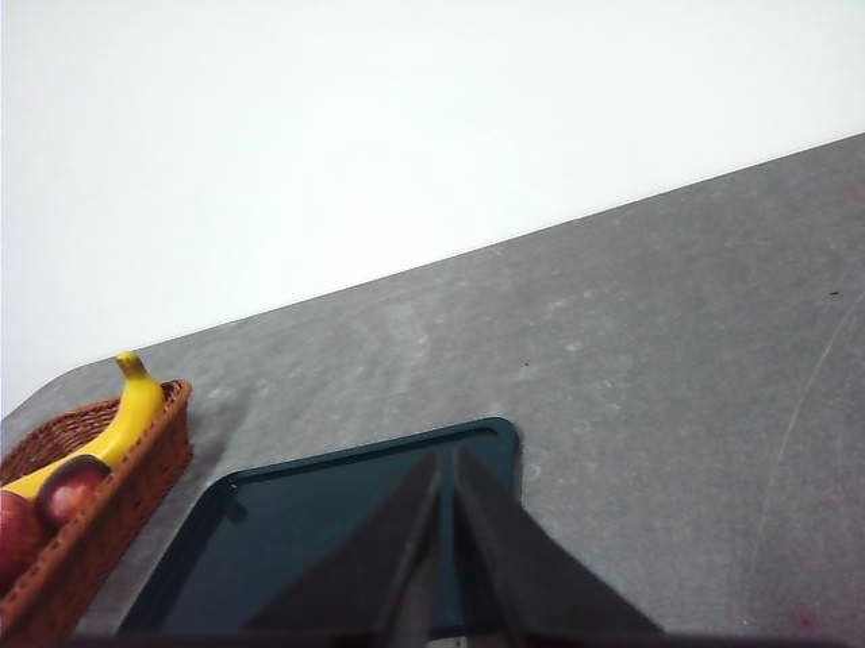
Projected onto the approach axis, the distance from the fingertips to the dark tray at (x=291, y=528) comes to 9.7 inches.
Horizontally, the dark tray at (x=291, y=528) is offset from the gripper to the left.
